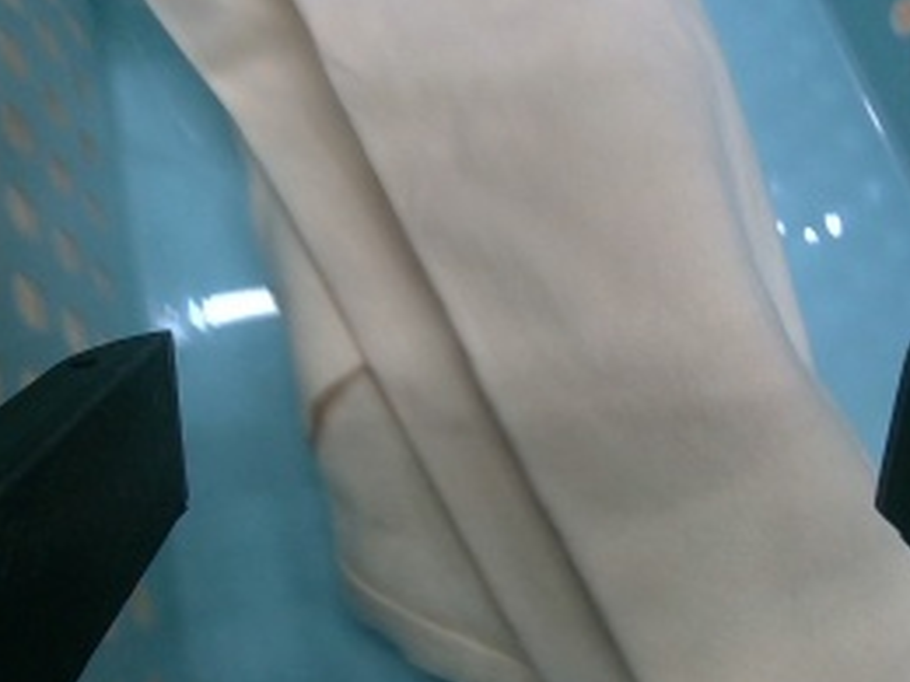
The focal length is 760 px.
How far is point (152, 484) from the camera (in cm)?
8.6
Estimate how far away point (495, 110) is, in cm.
14.2
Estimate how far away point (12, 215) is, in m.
0.11
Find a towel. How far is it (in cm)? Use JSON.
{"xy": [621, 554], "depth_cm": 11.7}
